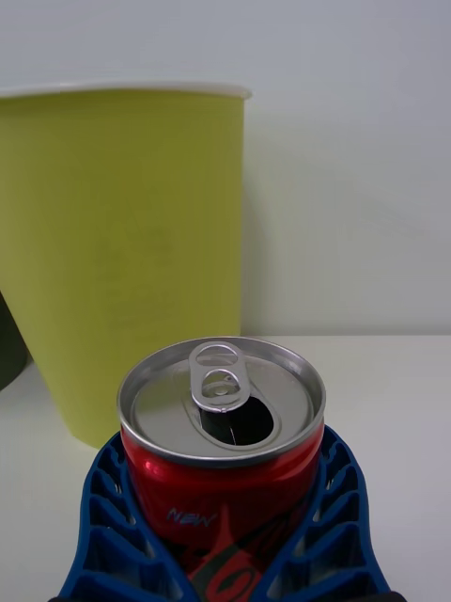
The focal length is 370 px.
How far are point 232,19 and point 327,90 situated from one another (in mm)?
95

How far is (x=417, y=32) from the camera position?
0.282 metres

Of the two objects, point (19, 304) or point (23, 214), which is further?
point (19, 304)

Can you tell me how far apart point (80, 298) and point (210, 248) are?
83 millimetres

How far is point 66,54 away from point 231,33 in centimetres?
14.6

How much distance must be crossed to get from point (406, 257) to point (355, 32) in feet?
0.650

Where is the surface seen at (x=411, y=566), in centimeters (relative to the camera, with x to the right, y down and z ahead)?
(9.6, 13.7, 18.8)

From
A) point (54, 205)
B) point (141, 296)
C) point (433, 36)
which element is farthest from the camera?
point (433, 36)

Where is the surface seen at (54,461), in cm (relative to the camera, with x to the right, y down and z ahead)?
(-12.8, 12.0, 27.4)

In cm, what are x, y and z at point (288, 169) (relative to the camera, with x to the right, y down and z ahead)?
(6.0, -12.2, 33.9)

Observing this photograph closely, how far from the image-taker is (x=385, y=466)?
0.245m

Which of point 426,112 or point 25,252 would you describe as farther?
point 426,112

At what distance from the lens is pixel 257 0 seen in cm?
28.6

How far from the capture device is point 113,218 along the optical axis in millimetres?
192

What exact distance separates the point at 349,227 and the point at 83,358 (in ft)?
0.871

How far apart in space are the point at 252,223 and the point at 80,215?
0.207 m

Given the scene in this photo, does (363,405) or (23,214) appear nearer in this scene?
(23,214)

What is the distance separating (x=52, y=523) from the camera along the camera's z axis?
22.8 centimetres

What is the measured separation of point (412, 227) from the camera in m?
0.347

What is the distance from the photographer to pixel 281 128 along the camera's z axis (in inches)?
12.76

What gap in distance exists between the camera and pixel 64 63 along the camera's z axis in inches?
12.71

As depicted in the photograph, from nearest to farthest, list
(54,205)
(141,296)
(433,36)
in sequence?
(54,205)
(141,296)
(433,36)

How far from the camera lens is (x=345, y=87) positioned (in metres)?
0.304
